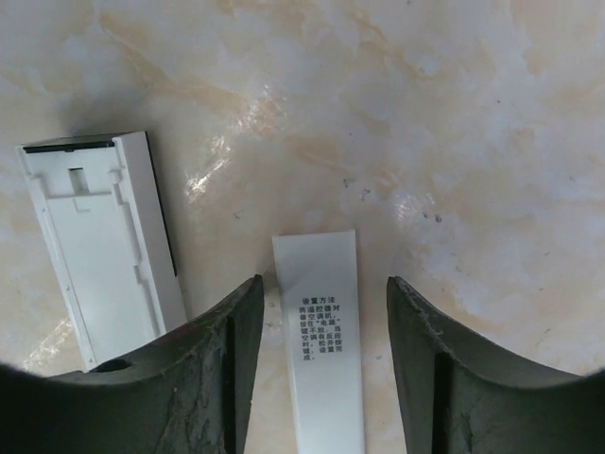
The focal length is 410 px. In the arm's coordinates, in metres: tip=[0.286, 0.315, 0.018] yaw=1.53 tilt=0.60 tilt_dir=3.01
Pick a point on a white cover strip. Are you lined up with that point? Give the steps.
White cover strip: at (323, 322)
Going straight down, the gripper lands at: (324, 282)
Offset right in the picture ≈ 0.000 m
Offset up in the picture ≈ -0.017 m
Picture right, in the arm's axes = (cos(yaw), sin(yaw)) = (cos(1.53), sin(1.53)) = (0.041, 0.999)
Picture up, in the arm's axes = (-sin(yaw), cos(yaw)) = (-0.999, 0.041)
Move = offset right × picture right + offset up × picture up = 0.000 × (0.041, 0.999) + (-0.017) × (-0.999, 0.041) = (0.017, -0.001) m
New position = tip + move = (0.286, 0.315) + (0.017, -0.001) = (0.303, 0.314) m
Distance to move = √(0.017² + (-0.001)²) = 0.017 m
Lined up (within 0.02 m)? 0.017 < 0.02, so yes
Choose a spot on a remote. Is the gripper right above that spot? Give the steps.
Remote: at (100, 246)
Going straight down, the gripper lands at: (324, 282)
Offset right in the picture ≈ -0.067 m
Offset up in the picture ≈ 0.023 m
Picture right, in the arm's axes = (cos(yaw), sin(yaw)) = (cos(1.53), sin(1.53)) = (0.041, 0.999)
Picture up, in the arm's axes = (-sin(yaw), cos(yaw)) = (-0.999, 0.041)
Move = offset right × picture right + offset up × picture up = -0.067 × (0.041, 0.999) + 0.023 × (-0.999, 0.041) = (-0.026, -0.066) m
New position = tip + move = (0.286, 0.315) + (-0.026, -0.066) = (0.260, 0.249) m
Distance to move = √((-0.026)² + (-0.066)²) = 0.071 m
Lined up (within 0.02 m)? 0.071 ≥ 0.02, so no
